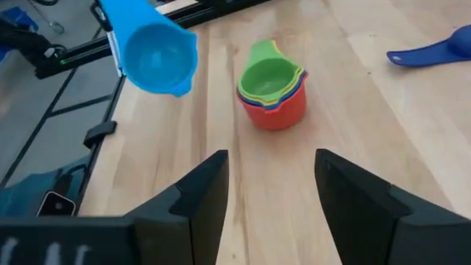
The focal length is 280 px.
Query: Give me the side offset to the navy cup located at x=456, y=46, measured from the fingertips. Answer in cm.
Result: right: 25.1 centimetres
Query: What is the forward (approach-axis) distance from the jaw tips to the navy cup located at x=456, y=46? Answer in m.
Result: 0.247 metres
